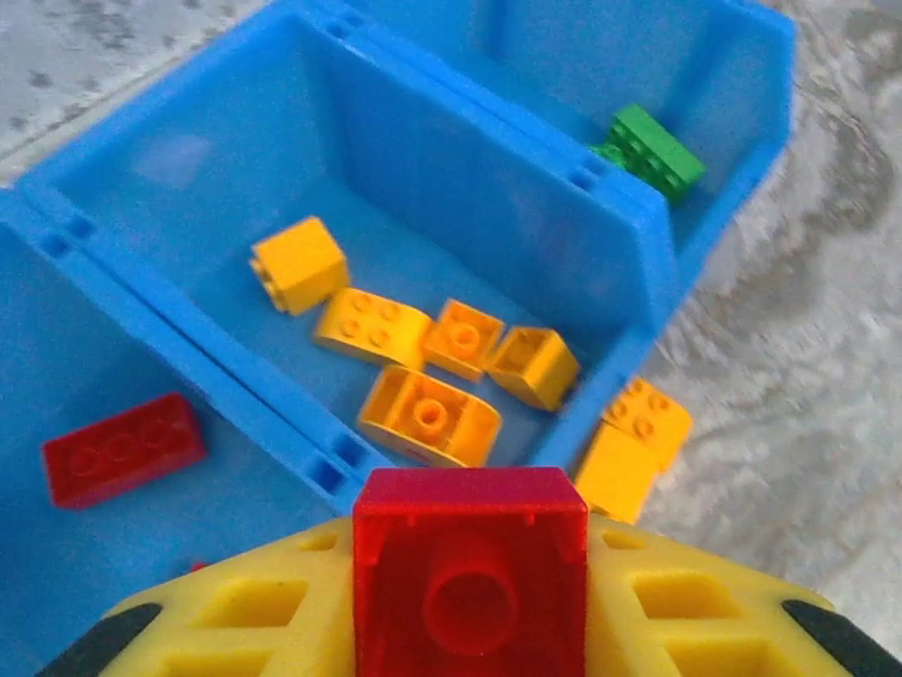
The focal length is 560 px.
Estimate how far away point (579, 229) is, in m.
0.24
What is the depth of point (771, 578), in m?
0.07
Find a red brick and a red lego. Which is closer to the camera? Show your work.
Red brick: pixel (470, 529), depth ≈ 7.3 cm
Red lego: pixel (123, 449), depth ≈ 26.0 cm
Comparison: 7.3 < 26.0
Closer: red brick
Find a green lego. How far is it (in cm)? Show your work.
Location: (649, 148)
Edge pixels: (611, 123), (689, 188)
Apparent size = √((689 - 611)² + (188 - 123)²) = 102 px
Real size ≈ 6.4 cm
Distance from the camera = focal length · real size / apparent size = 560 · 6.4 / 102 = 35.1 cm
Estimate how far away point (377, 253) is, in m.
0.34
